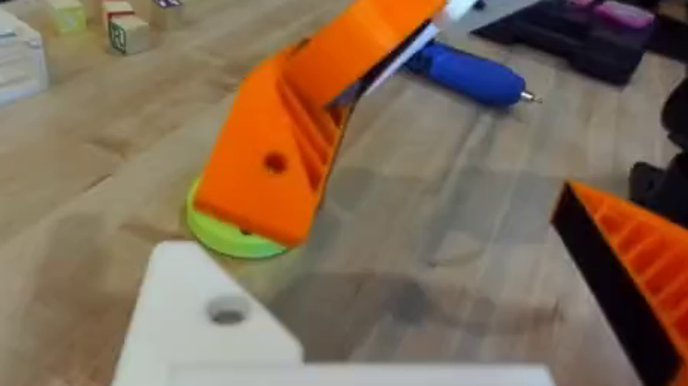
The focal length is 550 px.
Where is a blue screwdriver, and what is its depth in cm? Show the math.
Pixel: (459, 70)
Edges: (466, 96), (483, 59)
Size in the image = √((483 − 466)² + (96 − 59)²) = 41 px
Actual size ≈ 4.3 cm
Depth = focal length × actual size ÷ size in the image = 550 × 4.3 ÷ 41 = 57.7 cm
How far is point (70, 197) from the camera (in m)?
0.403
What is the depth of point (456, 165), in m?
0.510
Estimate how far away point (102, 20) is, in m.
0.645
